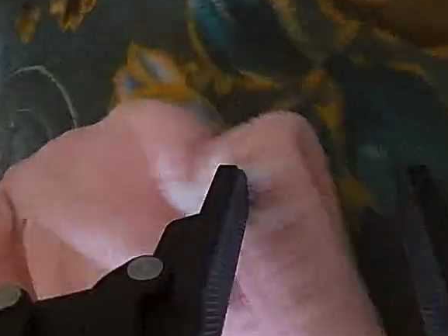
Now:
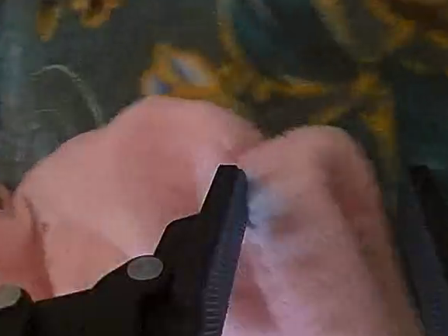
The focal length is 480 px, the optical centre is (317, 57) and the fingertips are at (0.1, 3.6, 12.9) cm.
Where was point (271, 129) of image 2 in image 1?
[232, 119]
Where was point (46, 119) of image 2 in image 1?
[24, 119]
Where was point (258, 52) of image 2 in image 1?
[220, 50]
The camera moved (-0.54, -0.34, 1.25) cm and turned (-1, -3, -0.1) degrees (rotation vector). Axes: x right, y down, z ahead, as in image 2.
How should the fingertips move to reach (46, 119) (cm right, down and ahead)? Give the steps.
Same point in image 1: (24, 119)
Lens distortion: too large to triangulate
Estimated depth ≈ 21.5 cm
Right of the camera ≈ -13.9 cm
Down from the camera ≈ 3.2 cm
Offset = (right, down, depth) − fingertips = (-13.9, 3.2, 21.5) − (0.1, 3.6, 12.9) = (-14.0, -0.4, 8.6) cm
Is that point where the fingertips would close? no
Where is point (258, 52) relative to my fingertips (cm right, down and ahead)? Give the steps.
Same point in image 1: (220, 50)
Lens distortion: small
Corrected for the turn = (220, 50) rotated by (1, 3, 0.1) degrees = (246, 42)
Disparity in x = 246 − 258 = -12 px
Pixels from centre = 246 − 317 = -71 px
Depth = (focal length × move right − pixels from centre × move ahead) / disparity = (480 × (-0.54) − (-71) × 1.25) / (-12) = (-259.2 − (-88.75)) / (-12) = -170.45 / (-12) = 14.2 cm
Right of the camera = (x − centre x) × depth / focal length = (258 − 317) × 14.2 / 480 = -1.7 cm
Down from the camera = (y − centre y) × depth / focal length = (52 − 57) × 14.2 / 480 = -0.1 cm
Offset = (right, down, depth) − fingertips = (-1.7, -0.1, 14.2) − (0.1, 3.6, 12.9) = (-1.8, -3.7, 1.3) cm
Is that point where the fingertips would close? no
